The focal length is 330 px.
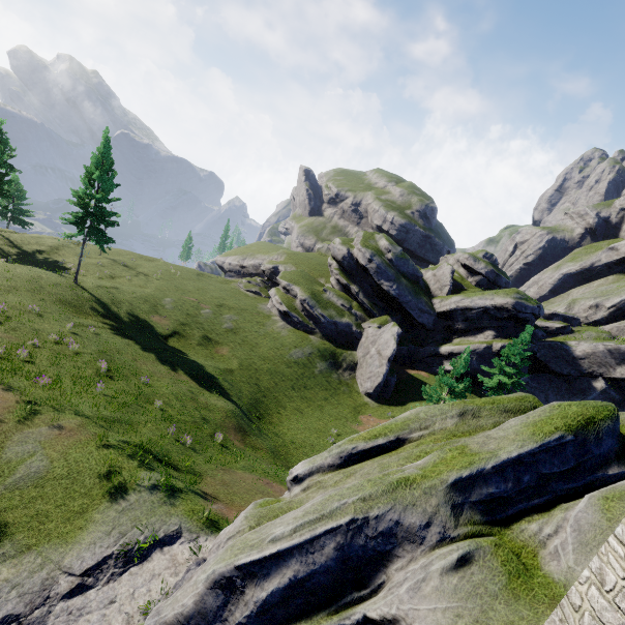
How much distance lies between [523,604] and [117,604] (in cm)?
996

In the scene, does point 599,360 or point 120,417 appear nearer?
point 120,417

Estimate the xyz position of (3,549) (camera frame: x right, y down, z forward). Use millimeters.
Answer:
(-9140, 7016, 9750)

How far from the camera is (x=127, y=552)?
10192 millimetres

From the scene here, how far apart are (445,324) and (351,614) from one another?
41981mm

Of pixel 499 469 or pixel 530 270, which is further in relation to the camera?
pixel 530 270

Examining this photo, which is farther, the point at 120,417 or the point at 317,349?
the point at 317,349

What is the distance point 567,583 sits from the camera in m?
5.44

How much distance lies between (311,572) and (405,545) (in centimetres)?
190

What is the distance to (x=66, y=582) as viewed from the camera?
369 inches

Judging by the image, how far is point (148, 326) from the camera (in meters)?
33.4

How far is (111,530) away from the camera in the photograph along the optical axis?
1066 cm

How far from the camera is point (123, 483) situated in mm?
12080

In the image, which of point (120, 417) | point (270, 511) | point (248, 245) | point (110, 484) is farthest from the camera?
point (248, 245)

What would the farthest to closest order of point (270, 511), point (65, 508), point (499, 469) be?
point (65, 508) > point (270, 511) > point (499, 469)

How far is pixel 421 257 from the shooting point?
2693 inches

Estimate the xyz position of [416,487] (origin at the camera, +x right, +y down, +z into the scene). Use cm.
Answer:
(208, 351, 672)

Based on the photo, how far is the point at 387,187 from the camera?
249 ft

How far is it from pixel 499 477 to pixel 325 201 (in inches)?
3091

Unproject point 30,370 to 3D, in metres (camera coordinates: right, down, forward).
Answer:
(-15.73, 3.24, 18.27)

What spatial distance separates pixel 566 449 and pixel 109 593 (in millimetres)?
12182

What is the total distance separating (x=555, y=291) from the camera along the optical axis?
65837 millimetres

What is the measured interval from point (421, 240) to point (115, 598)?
68299 millimetres
